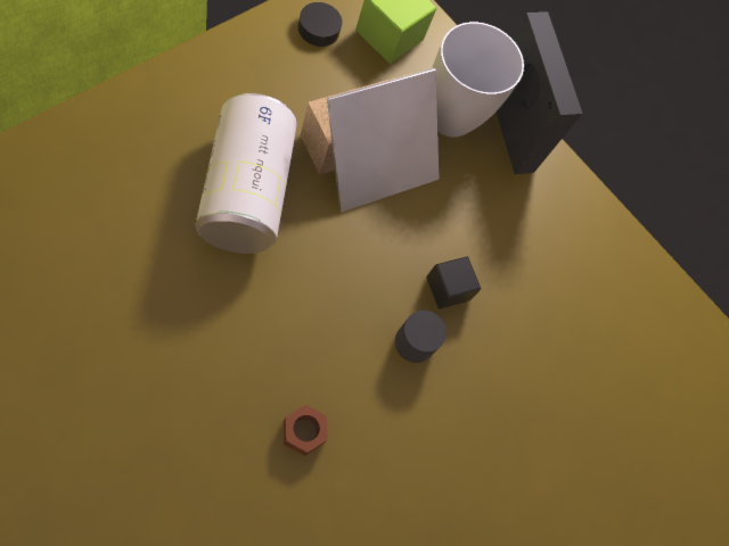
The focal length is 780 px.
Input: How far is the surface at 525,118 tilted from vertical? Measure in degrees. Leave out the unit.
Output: 0
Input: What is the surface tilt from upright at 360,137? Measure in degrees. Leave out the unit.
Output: 36
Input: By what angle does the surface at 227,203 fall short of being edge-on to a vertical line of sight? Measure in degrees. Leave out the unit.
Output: 71
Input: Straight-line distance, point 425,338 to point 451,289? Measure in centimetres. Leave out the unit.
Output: 5.2
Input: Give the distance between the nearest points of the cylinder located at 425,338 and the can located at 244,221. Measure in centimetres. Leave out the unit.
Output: 12.5
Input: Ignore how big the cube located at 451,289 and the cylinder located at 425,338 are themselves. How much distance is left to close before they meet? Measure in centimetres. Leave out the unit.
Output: 2.1
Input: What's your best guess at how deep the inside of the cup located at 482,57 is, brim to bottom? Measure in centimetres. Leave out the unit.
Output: 9.1
